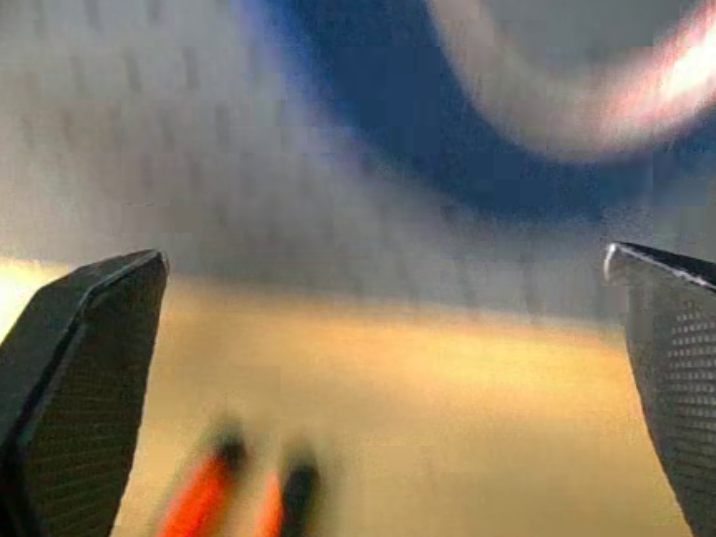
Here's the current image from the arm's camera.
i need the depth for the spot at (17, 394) 6.1 cm.
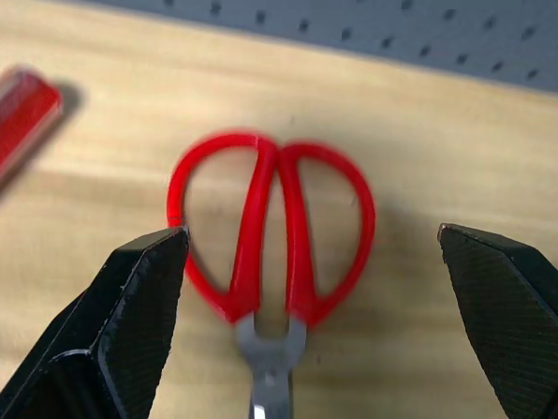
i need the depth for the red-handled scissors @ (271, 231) 16.1 cm.
